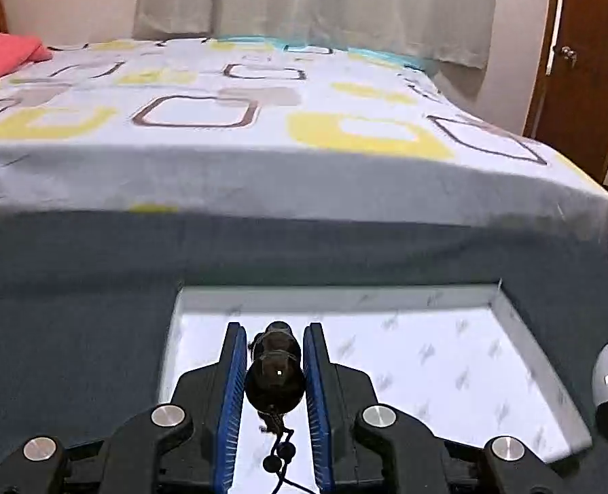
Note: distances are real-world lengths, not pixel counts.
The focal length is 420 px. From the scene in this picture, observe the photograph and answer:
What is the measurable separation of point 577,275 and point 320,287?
16.12 inches

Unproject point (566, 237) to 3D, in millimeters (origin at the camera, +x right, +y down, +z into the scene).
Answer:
(451, -13, 619)

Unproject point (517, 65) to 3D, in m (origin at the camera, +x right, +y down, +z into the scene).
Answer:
(1.136, -0.931, 1.842)

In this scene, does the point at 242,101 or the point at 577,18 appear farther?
the point at 577,18

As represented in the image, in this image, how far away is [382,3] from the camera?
5.215ft

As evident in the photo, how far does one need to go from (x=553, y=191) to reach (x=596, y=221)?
132 mm

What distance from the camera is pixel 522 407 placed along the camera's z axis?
30.7cm

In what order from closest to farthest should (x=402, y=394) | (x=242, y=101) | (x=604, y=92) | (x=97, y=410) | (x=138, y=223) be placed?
1. (x=97, y=410)
2. (x=402, y=394)
3. (x=138, y=223)
4. (x=242, y=101)
5. (x=604, y=92)

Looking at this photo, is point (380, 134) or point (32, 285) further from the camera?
point (380, 134)

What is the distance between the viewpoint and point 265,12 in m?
1.601

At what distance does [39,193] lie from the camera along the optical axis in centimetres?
53.5

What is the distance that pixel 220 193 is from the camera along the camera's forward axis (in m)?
0.562

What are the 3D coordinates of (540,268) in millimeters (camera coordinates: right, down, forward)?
(331, 31, 521)

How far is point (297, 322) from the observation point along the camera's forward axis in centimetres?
37.5

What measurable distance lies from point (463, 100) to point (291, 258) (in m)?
1.831

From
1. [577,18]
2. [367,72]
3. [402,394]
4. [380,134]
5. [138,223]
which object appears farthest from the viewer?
[577,18]

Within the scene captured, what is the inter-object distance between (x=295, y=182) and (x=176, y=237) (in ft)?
0.586

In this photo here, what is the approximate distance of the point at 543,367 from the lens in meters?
0.325

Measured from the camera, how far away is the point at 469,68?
1.835 metres

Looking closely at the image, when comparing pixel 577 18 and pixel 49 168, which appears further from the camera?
pixel 577 18

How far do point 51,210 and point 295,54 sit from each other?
1.230 metres

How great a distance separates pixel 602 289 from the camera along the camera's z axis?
49.2cm

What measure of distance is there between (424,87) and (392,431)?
1397 mm
